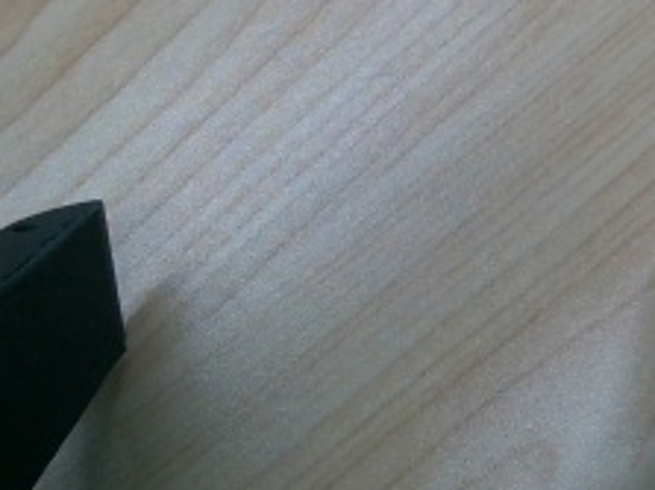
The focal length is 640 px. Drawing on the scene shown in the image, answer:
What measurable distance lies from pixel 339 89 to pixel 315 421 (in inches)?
2.22

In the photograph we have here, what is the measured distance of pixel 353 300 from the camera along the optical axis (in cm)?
9.7

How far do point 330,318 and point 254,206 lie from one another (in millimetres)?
23

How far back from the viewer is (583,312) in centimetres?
9.4

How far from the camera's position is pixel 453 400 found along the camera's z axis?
3.56 inches

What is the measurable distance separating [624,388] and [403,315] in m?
0.033

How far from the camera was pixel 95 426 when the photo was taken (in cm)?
9.3

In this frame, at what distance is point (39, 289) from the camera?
70 mm

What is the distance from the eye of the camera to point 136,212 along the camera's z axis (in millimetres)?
105

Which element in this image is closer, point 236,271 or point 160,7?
point 236,271

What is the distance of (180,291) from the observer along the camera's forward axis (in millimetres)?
100

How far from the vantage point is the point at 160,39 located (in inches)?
4.66

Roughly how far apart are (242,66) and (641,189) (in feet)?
0.237

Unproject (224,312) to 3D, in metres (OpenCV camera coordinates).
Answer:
(-0.015, 0.010, 0.098)

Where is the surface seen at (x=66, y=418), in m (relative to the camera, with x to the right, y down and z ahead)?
(-0.030, 0.020, 0.075)

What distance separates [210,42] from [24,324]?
0.222 feet

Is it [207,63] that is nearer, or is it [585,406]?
[585,406]

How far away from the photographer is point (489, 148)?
105 mm

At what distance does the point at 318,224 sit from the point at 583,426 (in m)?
0.049

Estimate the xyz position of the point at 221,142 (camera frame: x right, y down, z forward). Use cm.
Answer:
(-1.8, -1.8, 10.9)

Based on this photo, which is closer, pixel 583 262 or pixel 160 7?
pixel 583 262
